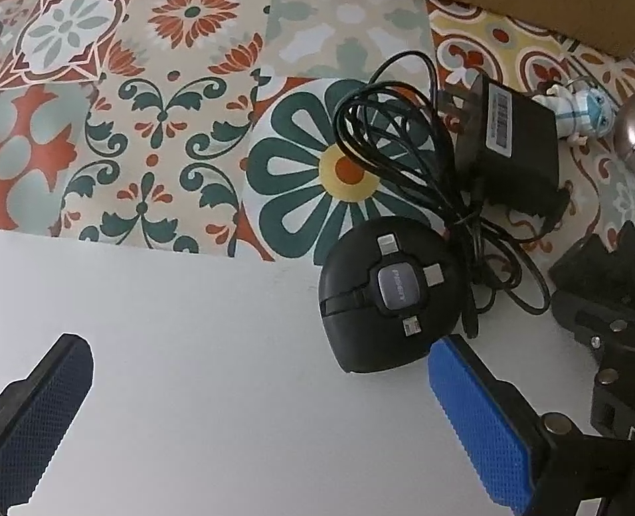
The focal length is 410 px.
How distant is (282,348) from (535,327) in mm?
112

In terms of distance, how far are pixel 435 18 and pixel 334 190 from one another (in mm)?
126

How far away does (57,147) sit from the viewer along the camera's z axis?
0.580 feet

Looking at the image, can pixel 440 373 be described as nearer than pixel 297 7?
Yes

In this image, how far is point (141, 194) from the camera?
17.3 centimetres

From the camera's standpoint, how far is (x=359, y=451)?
152 mm

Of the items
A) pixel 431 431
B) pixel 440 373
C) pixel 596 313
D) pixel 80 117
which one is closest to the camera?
pixel 440 373

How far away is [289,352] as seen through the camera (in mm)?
160

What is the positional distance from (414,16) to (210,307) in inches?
7.46

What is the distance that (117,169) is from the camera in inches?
6.89

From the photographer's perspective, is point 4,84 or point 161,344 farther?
point 4,84

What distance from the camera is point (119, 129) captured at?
7.10 inches

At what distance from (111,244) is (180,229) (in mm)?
34

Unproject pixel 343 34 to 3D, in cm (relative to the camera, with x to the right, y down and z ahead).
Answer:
(1.7, -11.8, 19.4)

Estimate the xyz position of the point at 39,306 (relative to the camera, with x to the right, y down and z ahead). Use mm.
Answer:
(-129, 26, 160)

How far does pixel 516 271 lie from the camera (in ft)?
0.53

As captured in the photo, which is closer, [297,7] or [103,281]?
[103,281]

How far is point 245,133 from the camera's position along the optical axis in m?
0.18

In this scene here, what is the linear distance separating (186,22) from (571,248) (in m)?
0.23

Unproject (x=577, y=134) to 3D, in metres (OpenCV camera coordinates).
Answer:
(0.137, -0.059, 0.173)

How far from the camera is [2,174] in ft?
0.57

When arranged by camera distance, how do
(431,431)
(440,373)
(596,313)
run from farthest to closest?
1. (431,431)
2. (596,313)
3. (440,373)

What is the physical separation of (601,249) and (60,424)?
0.20 m
